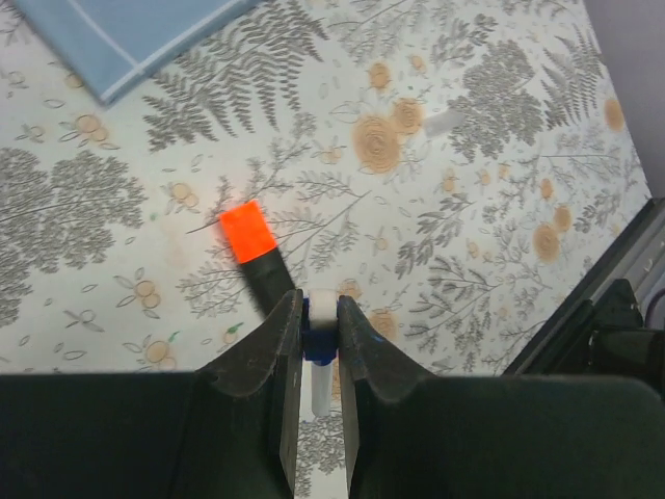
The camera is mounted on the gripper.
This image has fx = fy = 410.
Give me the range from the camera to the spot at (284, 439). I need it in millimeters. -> 78 mm.
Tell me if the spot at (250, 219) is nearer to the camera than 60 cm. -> Yes.
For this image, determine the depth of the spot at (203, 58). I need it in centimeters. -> 25.4 cm.
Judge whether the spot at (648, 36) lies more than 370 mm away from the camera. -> Yes.
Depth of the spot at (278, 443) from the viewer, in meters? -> 0.069 m.
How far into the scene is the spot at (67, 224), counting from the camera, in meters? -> 0.214 m.
